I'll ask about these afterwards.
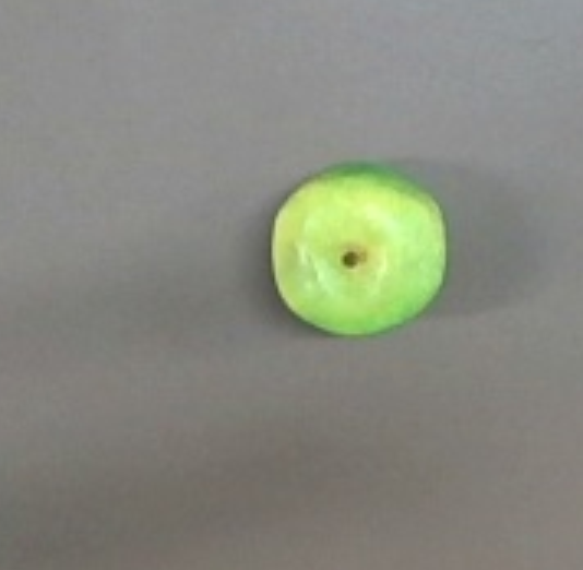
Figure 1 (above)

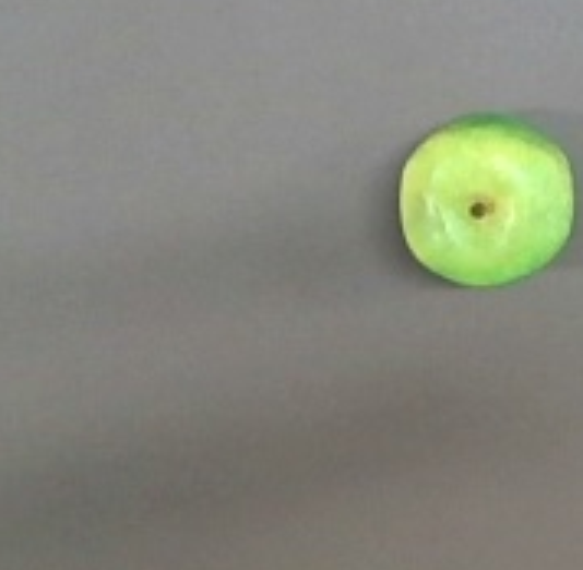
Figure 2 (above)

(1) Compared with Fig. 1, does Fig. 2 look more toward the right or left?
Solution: left
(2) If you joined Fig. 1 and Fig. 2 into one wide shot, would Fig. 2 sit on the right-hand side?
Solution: no
